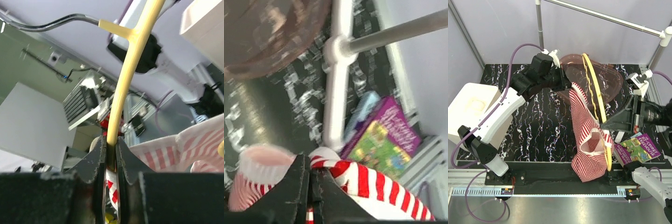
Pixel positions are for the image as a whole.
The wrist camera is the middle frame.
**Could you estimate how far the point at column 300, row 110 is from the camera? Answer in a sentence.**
In camera coordinates, the point at column 300, row 110 has a depth of 53.2 centimetres.

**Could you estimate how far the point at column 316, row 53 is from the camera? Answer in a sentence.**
In camera coordinates, the point at column 316, row 53 has a depth of 56.1 centimetres.

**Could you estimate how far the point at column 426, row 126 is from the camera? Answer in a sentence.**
In camera coordinates, the point at column 426, row 126 has a depth of 83.4 centimetres.

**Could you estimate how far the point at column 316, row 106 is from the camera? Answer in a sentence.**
In camera coordinates, the point at column 316, row 106 has a depth of 55.6 centimetres.

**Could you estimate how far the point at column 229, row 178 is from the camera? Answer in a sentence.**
In camera coordinates, the point at column 229, row 178 has a depth of 44.2 centimetres.

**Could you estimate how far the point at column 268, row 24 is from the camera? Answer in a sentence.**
In camera coordinates, the point at column 268, row 24 has a depth of 49.5 centimetres.

